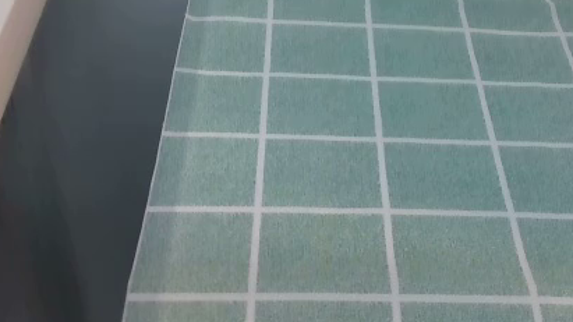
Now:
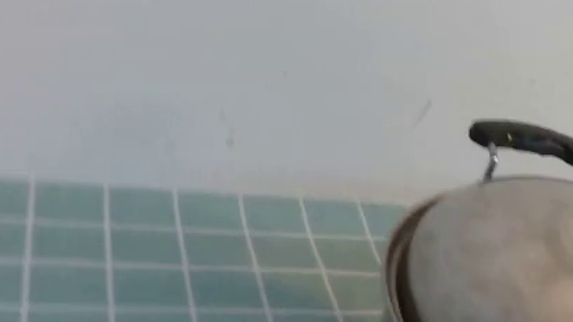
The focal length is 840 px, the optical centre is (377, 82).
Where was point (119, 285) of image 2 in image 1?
out of view
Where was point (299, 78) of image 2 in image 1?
out of view
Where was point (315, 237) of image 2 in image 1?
out of view
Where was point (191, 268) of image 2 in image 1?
out of view
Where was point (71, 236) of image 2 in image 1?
out of view
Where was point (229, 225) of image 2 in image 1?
out of view
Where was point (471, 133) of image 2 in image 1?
out of view
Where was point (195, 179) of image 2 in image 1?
out of view
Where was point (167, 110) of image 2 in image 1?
out of view
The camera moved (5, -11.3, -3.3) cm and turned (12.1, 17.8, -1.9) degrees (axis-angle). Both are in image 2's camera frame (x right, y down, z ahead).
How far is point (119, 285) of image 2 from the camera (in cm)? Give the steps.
Same point in image 1: out of view, so can't triangulate
Depth ≈ 53.7 cm
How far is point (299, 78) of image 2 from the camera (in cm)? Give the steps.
Same point in image 1: out of view, so can't triangulate
Depth ≈ 63.0 cm
